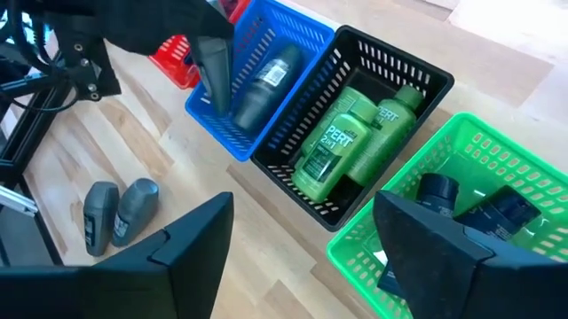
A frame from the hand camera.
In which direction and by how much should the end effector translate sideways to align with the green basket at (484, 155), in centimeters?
Around 14.8 centimeters right.
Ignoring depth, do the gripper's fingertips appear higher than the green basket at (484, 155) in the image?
No.
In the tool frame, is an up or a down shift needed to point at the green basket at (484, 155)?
For pointing at the green basket at (484, 155), the required vertical shift in gripper coordinates is down.
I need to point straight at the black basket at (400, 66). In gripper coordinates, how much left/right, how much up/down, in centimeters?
The gripper should go 9.1 centimeters right and 4.4 centimeters up.
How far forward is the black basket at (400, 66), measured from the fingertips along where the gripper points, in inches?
About 6.5 inches along the axis.
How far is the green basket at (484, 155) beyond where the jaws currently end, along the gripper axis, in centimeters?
About 11.7 centimeters along the axis.
